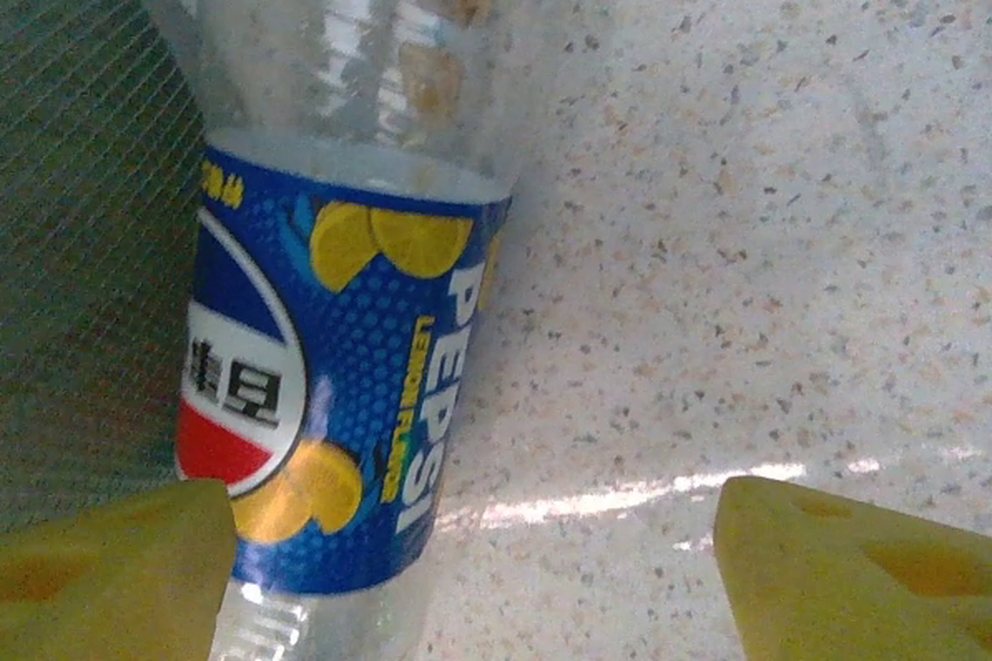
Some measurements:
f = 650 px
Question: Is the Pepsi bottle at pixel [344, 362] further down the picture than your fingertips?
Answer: no

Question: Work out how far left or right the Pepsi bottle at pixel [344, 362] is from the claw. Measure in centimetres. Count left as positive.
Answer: 2.1

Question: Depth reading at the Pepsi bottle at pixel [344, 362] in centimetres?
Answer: 10.6

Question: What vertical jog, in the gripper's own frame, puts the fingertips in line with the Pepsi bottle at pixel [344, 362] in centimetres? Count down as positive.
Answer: -1.1

